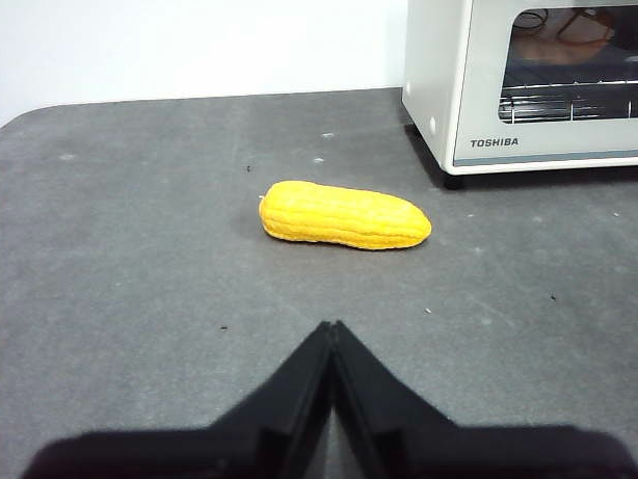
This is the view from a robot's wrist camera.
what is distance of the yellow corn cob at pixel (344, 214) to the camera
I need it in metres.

0.352 metres.

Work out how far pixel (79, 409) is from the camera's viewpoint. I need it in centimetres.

25.4 centimetres.

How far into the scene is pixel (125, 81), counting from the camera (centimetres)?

71.0 centimetres.

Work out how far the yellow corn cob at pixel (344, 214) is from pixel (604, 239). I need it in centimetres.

20.4 centimetres.

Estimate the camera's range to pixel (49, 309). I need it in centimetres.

32.4 centimetres.

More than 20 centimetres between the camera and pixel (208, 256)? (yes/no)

Yes.

